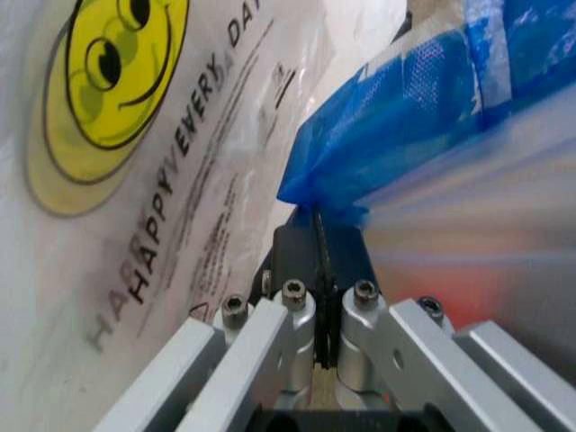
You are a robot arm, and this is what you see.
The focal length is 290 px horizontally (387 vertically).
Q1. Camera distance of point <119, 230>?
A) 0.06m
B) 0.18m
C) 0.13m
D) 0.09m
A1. B

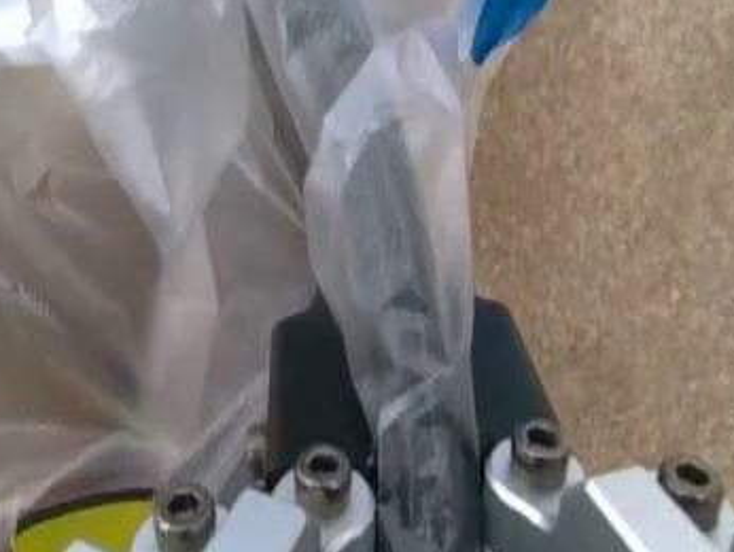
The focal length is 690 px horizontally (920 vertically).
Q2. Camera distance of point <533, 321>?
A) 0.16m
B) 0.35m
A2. B

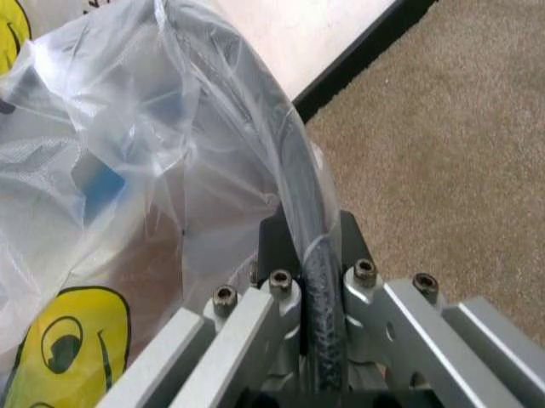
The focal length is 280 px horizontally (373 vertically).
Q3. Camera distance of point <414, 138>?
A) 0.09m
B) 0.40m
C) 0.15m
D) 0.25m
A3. B

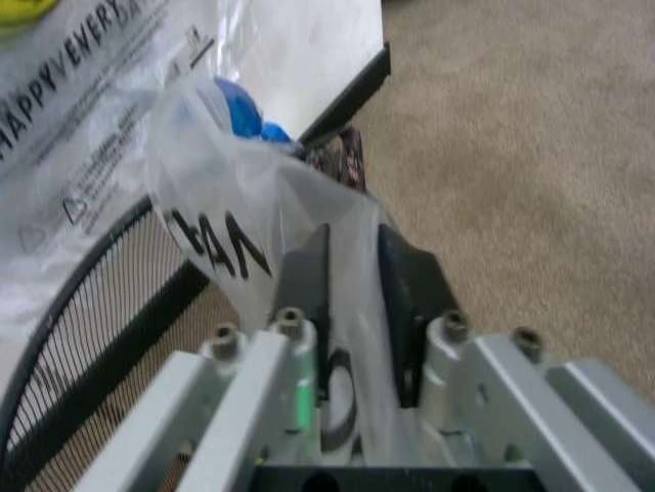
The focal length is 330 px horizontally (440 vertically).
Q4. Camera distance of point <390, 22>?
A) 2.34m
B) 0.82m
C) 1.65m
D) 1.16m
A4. B

